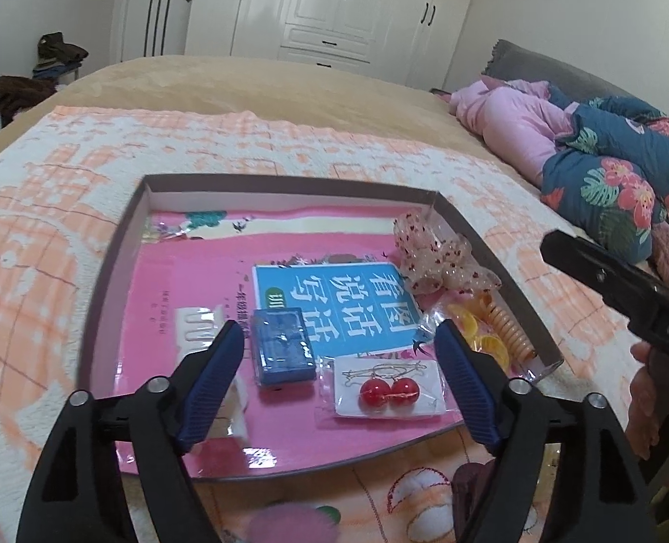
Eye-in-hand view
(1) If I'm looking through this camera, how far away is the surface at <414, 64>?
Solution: 218.3 centimeters from the camera.
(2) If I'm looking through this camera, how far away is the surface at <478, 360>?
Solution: 8.5 centimeters from the camera.
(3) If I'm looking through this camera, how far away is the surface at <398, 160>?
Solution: 44.8 centimeters from the camera.
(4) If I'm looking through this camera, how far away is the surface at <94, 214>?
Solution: 20.8 centimeters from the camera.
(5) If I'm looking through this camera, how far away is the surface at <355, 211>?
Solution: 29.7 centimeters from the camera.
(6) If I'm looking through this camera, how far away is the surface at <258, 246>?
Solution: 23.8 centimeters from the camera.
